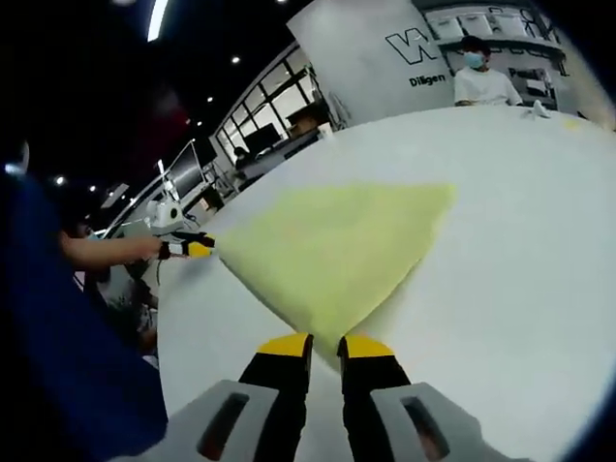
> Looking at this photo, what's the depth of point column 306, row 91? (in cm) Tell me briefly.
336.4 cm from the camera.
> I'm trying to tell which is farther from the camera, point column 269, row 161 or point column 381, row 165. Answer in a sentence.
Point column 269, row 161 is farther.
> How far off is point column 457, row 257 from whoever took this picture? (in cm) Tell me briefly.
13.5 cm, roughly.
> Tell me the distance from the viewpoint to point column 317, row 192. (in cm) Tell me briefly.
About 39.9 cm.
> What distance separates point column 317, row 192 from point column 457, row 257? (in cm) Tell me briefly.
Straight line: 30.0 cm.
